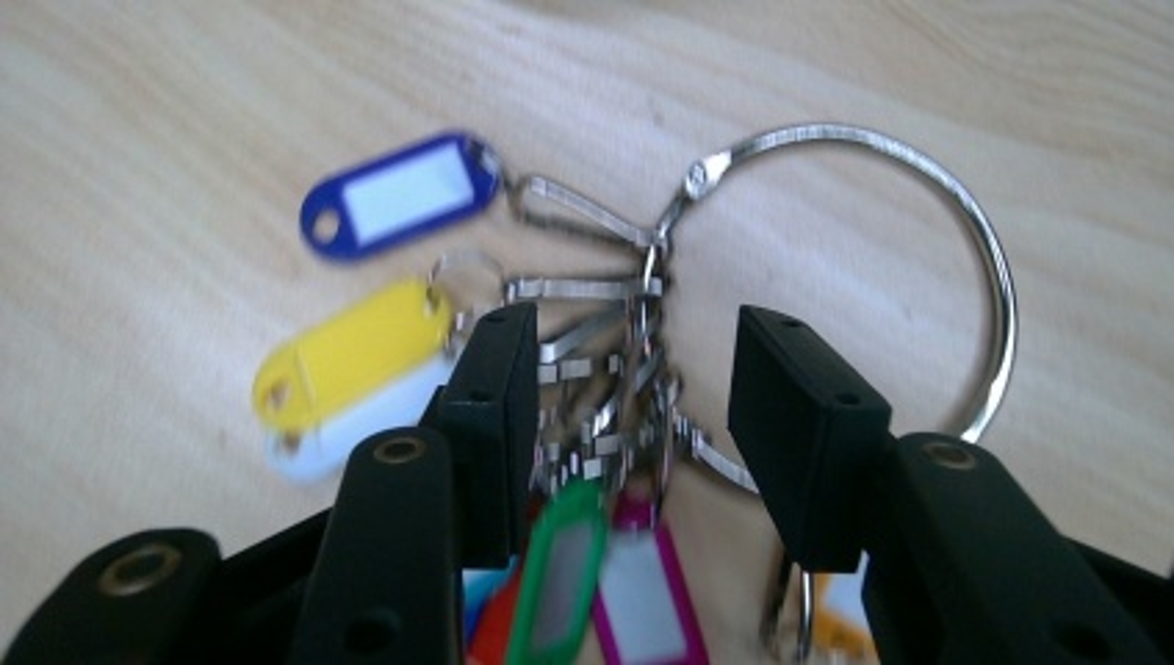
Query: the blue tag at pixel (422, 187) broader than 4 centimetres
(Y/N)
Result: N.
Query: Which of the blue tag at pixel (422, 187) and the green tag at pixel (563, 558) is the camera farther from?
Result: blue tag
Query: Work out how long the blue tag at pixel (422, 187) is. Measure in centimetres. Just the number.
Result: 4.8
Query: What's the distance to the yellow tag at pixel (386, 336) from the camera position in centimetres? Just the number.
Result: 13.2
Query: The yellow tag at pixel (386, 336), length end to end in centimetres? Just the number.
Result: 4.8
